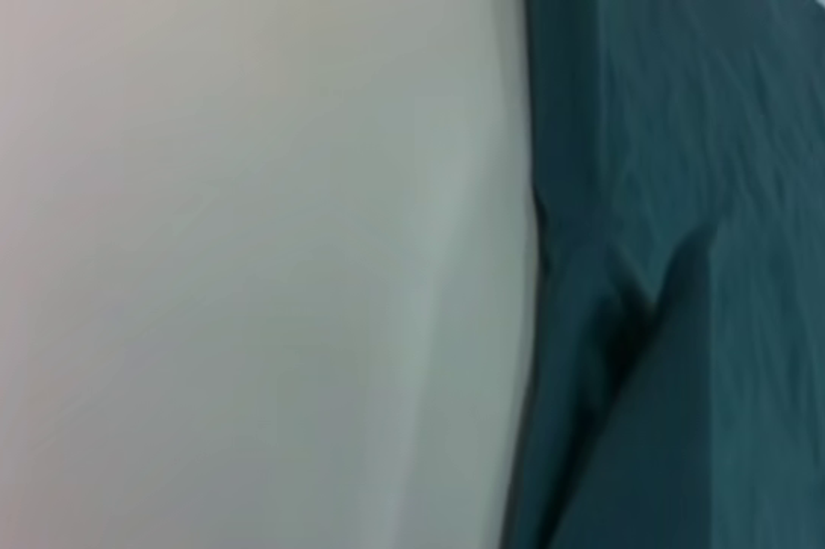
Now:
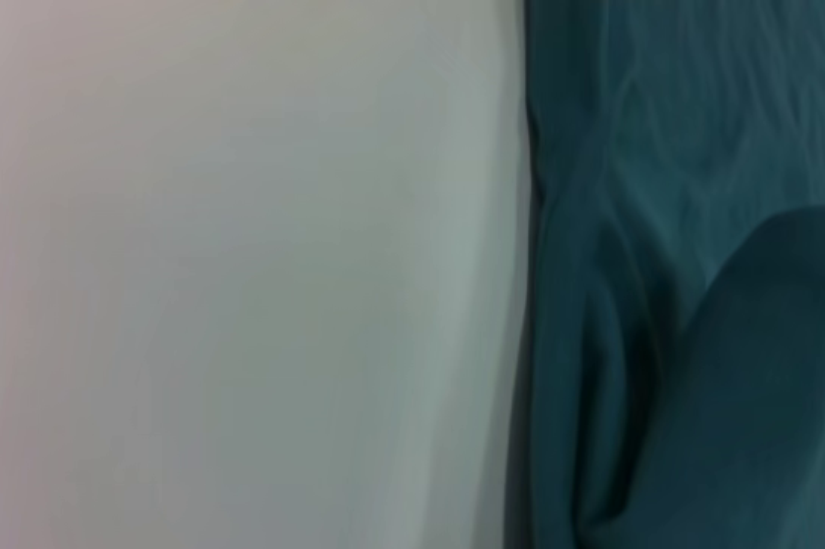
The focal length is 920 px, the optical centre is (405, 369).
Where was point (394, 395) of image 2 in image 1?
[419, 446]
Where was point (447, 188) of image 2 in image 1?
[466, 265]
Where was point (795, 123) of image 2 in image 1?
[780, 206]
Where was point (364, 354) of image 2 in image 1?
[394, 409]
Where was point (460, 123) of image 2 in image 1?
[478, 208]
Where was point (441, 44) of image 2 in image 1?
[461, 139]
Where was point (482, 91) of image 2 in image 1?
[496, 180]
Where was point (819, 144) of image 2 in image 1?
[804, 226]
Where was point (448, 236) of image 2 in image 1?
[467, 307]
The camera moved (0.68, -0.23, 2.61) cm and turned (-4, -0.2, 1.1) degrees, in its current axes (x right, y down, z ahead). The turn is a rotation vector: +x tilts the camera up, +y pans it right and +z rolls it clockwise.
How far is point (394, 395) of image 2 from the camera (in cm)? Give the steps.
Same point in image 1: (419, 446)
Lens distortion: small
Corrected for the turn = (419, 446) rotated by (4, 0.2, -1.1) degrees = (423, 381)
Disparity in x = 423 - 394 = 29 px
Pixels from centre = 423 - 405 = 18 px
Depth = (focal length * move right - pixels from centre * move ahead) / disparity = (920 * 0.68 - 18 * 2.61) / 29 = (625.6 - 46.98) / 29 = 578.62 / 29 = 20.0 cm
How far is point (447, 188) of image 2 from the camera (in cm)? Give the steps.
Same point in image 1: (466, 265)
Lens distortion: small
Corrected for the turn = (466, 265) rotated by (4, 0.2, -1.1) degrees = (467, 198)
Disparity in x = 467 - 447 = 20 px
Pixels from centre = 467 - 405 = 62 px
Depth = (focal length * move right - pixels from centre * move ahead) / disparity = (920 * 0.68 - 62 * 2.61) / 20 = (625.6 - 161.82) / 20 = 463.78 / 20 = 23.2 cm
